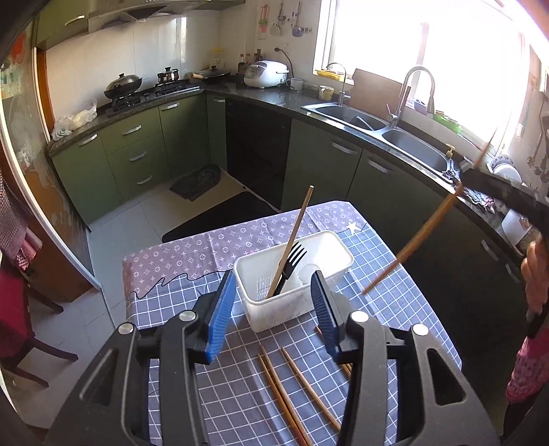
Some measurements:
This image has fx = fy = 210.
- Give me the range from the camera to point (265, 305).
- around 8.6 inches
- Could you check which is nearer to the camera, point (109, 164) or point (409, 106)?
- point (409, 106)
- nearer the camera? point (419, 214) or point (114, 98)
- point (419, 214)
- Report the depth value at point (444, 221).
- around 24.5 inches
- What is the Euclidean distance between point (409, 106) and point (109, 164)?
- around 79.2 inches
